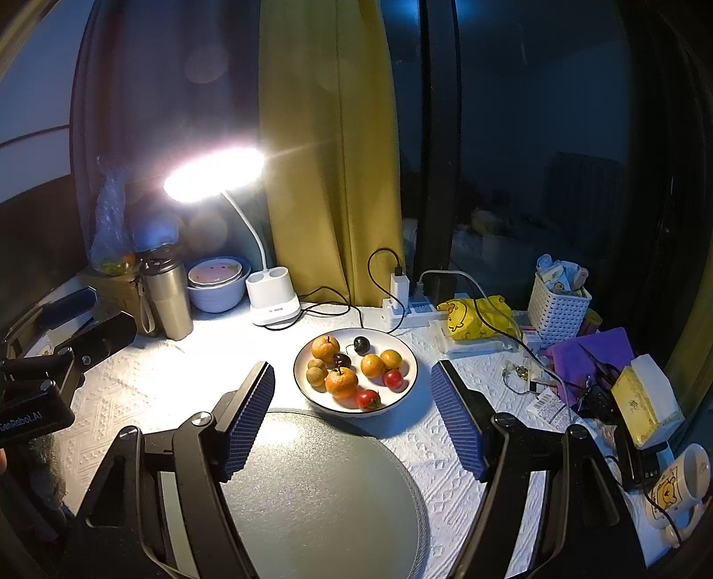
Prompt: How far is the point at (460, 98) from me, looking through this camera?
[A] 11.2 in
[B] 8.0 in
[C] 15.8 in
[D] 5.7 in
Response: C

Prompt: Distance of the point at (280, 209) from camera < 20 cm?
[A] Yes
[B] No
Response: B

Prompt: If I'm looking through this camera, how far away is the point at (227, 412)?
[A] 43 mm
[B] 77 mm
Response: B

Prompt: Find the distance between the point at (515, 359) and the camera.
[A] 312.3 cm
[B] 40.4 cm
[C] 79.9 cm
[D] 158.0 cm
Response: B

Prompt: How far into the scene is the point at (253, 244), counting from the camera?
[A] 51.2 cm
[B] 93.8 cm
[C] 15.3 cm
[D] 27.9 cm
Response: A

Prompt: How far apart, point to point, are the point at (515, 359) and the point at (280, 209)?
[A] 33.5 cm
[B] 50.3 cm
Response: B

